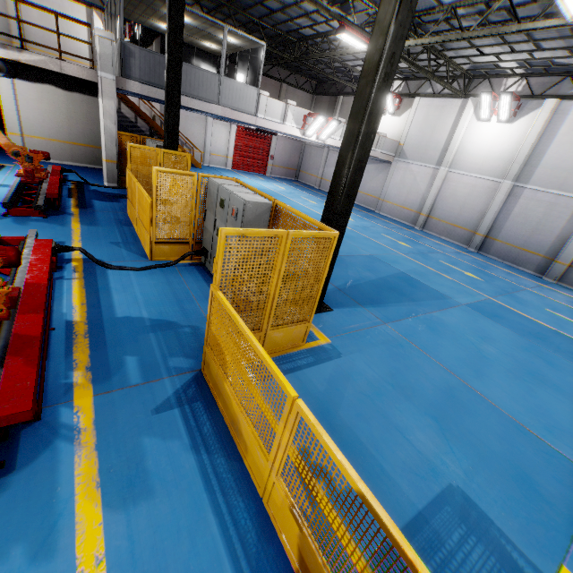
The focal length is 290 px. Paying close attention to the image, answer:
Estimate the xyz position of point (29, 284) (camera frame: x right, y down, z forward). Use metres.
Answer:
(-3.89, -0.03, 4.34)

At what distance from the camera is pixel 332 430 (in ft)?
12.9

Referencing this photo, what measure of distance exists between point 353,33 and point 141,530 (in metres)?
16.0

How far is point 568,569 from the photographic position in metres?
3.04

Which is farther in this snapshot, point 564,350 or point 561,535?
point 564,350

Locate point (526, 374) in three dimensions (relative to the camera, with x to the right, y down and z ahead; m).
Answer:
(5.29, 1.94, 6.30)

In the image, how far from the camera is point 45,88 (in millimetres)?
12859

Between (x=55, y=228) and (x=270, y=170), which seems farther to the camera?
(x=270, y=170)

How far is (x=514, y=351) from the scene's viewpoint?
23.4ft

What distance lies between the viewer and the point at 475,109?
16.9 metres

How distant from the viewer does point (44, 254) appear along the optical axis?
17.0 feet

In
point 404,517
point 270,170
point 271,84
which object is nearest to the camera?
point 404,517

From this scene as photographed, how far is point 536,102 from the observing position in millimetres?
14656

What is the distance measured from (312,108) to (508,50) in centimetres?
1848

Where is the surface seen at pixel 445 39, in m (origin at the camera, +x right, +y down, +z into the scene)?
(6.07, -9.42, 10.95)

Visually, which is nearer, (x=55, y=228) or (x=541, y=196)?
(x=55, y=228)

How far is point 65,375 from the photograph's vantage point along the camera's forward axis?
379 centimetres

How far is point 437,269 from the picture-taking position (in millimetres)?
12242

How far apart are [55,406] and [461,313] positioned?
946 centimetres

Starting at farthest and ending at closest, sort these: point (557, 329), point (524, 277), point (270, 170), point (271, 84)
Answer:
1. point (270, 170)
2. point (271, 84)
3. point (524, 277)
4. point (557, 329)

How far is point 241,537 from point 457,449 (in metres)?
3.21

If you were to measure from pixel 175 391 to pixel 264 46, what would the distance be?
52.3ft

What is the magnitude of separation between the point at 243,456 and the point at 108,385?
204 cm
